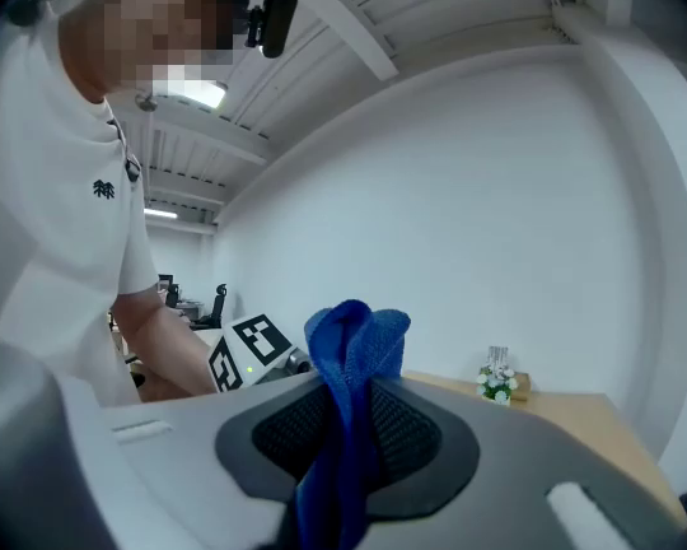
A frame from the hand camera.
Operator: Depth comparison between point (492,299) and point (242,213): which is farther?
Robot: point (242,213)
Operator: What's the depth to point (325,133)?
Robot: 4.9 ft
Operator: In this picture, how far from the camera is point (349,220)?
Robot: 4.2 ft
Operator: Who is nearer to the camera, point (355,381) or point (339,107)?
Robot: point (355,381)
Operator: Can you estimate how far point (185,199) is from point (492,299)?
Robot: 15.4 ft
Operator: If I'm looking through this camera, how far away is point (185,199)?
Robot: 9.9 ft
